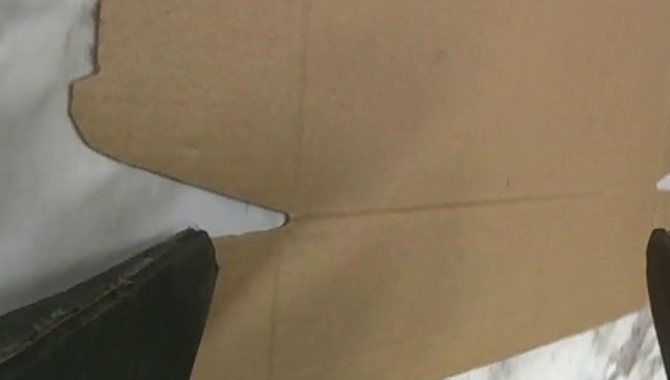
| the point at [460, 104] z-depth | 8.0 in |
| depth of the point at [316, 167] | 6.9 in |
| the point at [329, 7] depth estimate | 6.7 in |
